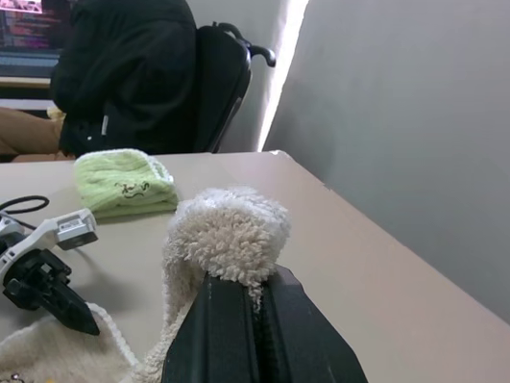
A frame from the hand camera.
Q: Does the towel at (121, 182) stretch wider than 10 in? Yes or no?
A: no
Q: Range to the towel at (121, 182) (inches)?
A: approx. 22.3 in
